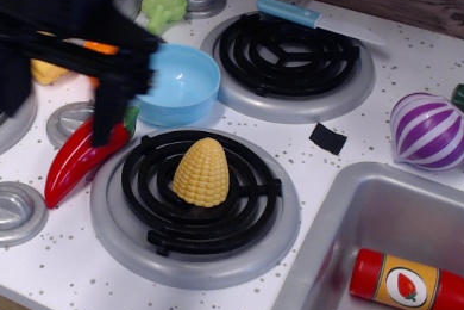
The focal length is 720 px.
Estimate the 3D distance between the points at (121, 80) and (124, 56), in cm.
1.2
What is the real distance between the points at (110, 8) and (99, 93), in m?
0.04
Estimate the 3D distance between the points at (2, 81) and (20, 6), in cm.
4.2
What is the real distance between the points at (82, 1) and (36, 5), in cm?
2.2
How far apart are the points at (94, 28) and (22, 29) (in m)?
0.05
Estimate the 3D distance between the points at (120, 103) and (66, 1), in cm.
5.5
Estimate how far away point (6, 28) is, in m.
0.36
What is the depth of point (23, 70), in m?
0.39
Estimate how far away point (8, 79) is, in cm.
37.6
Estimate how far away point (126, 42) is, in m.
0.33
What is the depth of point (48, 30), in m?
0.34
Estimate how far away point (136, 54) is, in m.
0.34
